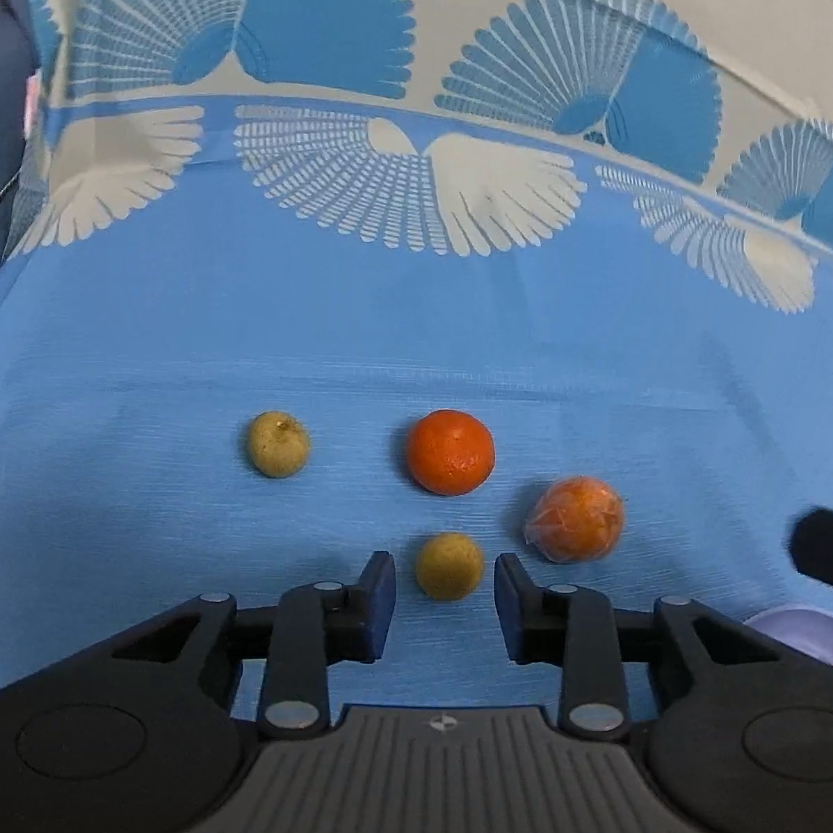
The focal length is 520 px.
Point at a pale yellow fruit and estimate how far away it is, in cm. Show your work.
Pixel: (448, 562)
Edge pixels: (424, 592), (473, 543)
Apparent size = √((473 − 424)² + (592 − 543)²) = 69 px
Physical size ≈ 2.7 cm
Distance = focal length × physical size / apparent size = 520 × 2.7 / 69 = 20.3 cm
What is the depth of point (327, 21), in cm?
27.4
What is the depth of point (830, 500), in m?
0.278
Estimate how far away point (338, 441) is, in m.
0.226
